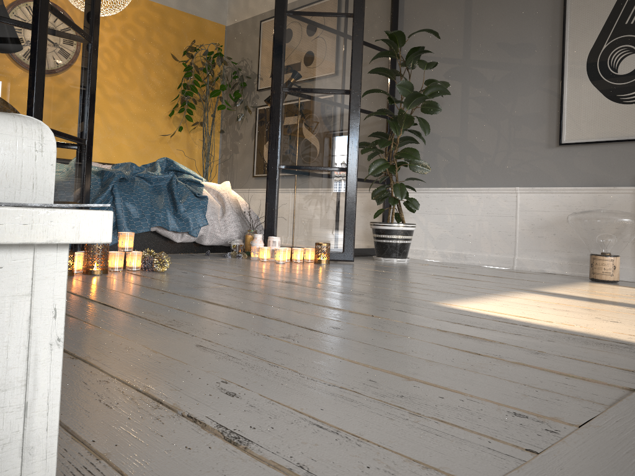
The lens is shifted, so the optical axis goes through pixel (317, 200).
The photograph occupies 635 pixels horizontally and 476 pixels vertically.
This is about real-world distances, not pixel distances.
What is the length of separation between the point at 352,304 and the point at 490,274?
1771 millimetres

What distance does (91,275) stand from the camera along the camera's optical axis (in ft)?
8.36

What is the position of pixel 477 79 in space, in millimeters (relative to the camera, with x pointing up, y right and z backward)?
(956, 1256, -4314)

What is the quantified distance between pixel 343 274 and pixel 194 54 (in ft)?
12.5

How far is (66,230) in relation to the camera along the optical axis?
39 centimetres

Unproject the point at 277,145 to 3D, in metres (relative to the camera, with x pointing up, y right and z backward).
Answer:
(0.39, -0.28, -3.89)

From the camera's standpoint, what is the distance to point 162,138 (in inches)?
245

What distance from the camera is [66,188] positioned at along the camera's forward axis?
2731 mm

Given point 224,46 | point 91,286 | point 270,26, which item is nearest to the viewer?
point 91,286

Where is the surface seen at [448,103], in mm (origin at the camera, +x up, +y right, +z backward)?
(791, 1072, -4486)

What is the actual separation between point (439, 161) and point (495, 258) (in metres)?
0.92

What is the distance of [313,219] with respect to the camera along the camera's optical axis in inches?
153

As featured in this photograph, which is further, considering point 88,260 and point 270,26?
point 270,26

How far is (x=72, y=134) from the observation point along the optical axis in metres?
2.77

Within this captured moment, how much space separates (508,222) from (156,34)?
4339mm

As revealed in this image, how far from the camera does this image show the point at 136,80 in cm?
599

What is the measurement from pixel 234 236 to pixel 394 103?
5.01ft

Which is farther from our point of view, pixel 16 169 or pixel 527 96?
pixel 527 96

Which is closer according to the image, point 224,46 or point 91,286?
point 91,286

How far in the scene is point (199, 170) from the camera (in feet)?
21.5

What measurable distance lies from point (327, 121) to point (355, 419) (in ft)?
10.4

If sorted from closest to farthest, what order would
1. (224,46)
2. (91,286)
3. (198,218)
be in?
(91,286)
(198,218)
(224,46)

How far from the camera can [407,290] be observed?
2.52m
